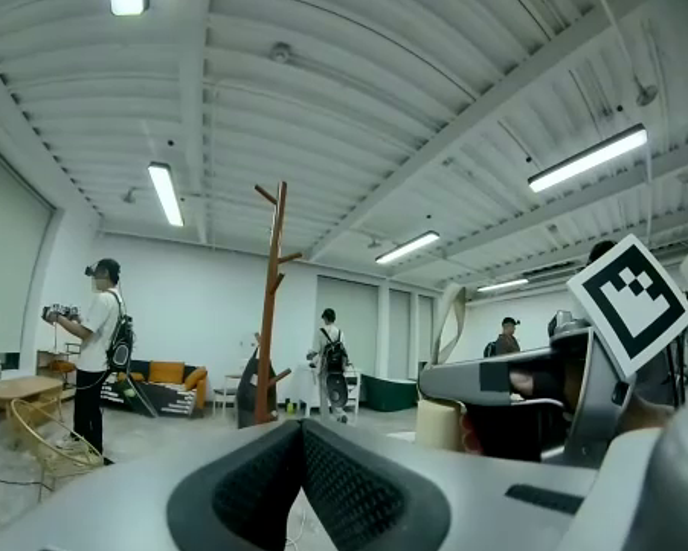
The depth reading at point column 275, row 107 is 250 centimetres.
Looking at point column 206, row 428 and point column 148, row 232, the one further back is point column 148, row 232.
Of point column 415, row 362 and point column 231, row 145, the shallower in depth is point column 231, row 145.
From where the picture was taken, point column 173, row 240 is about 495 centimetres away.
